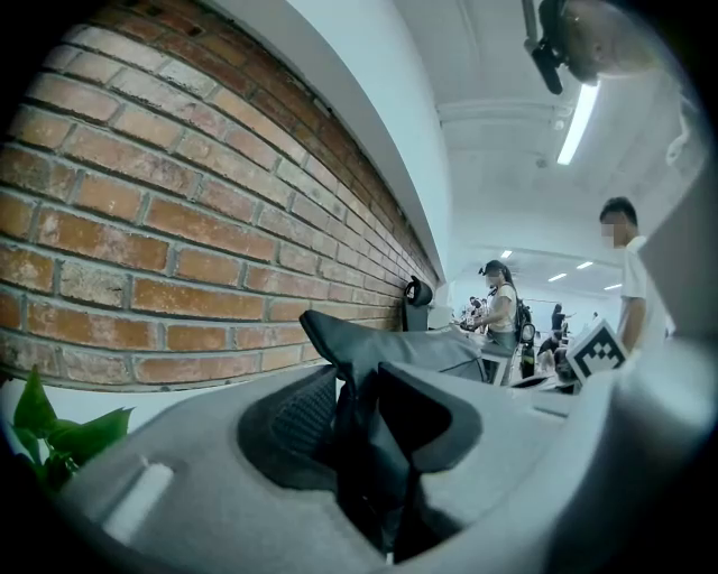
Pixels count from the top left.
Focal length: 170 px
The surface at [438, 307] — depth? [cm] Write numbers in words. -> one hundred fifty-three centimetres
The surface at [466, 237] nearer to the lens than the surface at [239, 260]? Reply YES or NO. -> NO
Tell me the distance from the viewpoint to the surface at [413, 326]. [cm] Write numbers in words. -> ninety centimetres
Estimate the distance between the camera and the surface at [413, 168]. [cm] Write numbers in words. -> fifty-five centimetres
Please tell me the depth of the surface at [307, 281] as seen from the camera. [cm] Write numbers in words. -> forty-one centimetres
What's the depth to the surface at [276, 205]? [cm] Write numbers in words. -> thirty-one centimetres
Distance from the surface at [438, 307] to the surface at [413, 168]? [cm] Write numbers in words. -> one hundred thirty-one centimetres
